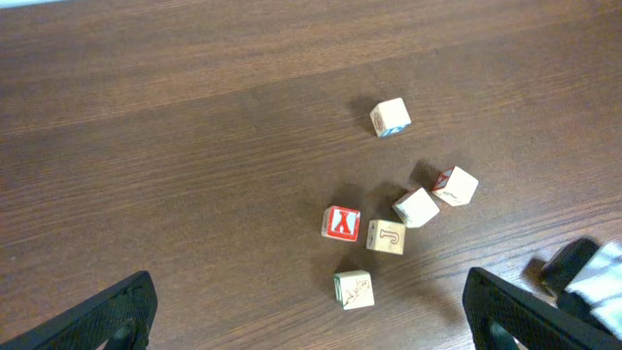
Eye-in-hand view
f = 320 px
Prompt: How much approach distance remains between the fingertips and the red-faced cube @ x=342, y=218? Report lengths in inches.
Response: 7.6 in

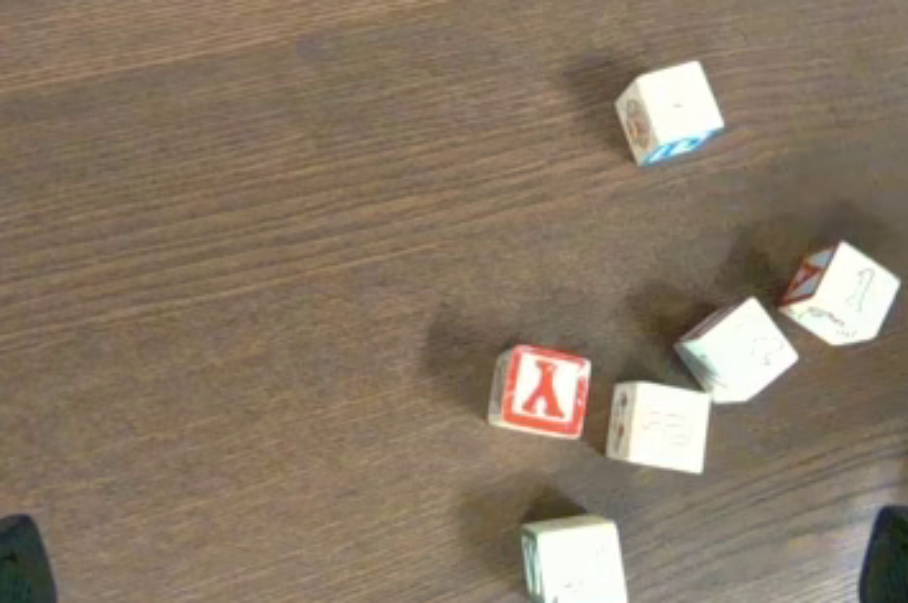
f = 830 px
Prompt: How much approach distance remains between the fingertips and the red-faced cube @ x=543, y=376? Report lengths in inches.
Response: 7.5 in

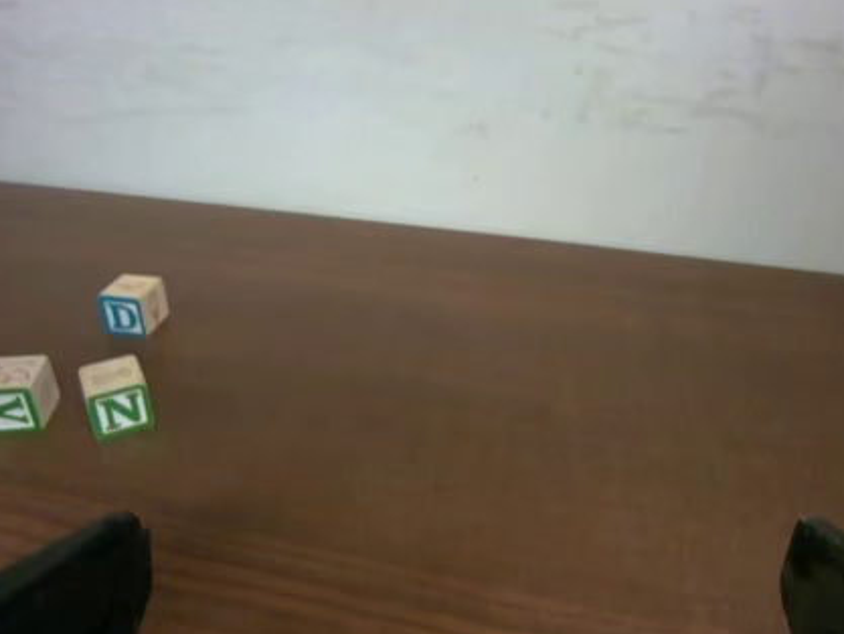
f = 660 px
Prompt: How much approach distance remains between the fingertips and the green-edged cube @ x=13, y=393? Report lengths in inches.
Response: 8.7 in

